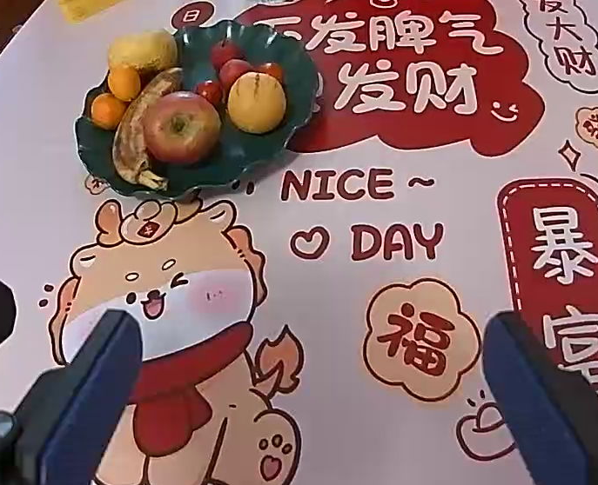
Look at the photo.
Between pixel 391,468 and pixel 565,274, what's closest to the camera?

pixel 391,468

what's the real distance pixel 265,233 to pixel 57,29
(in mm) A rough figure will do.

494 millimetres

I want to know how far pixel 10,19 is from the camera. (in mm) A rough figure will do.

1535 millimetres

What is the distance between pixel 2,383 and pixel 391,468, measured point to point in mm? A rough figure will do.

304 millimetres

